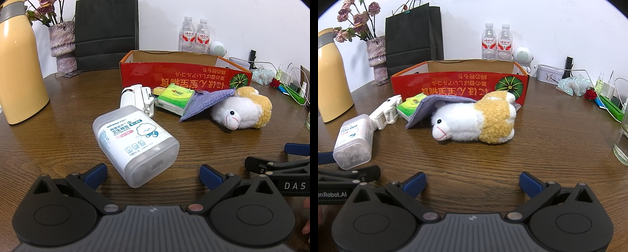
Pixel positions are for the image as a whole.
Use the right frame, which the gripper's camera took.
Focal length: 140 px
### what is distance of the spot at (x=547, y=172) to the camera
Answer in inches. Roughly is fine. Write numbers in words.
Six inches.

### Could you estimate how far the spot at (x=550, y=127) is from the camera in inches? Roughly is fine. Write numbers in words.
Nine inches.

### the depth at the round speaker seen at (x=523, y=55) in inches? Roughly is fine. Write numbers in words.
Eighteen inches.

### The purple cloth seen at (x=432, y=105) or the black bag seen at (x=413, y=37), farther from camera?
The black bag.

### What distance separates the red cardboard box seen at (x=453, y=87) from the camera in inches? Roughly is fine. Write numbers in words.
Twelve inches.

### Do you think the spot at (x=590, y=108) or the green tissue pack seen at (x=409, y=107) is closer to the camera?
The green tissue pack seen at (x=409, y=107).

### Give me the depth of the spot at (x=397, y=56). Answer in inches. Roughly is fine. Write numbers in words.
Nineteen inches.

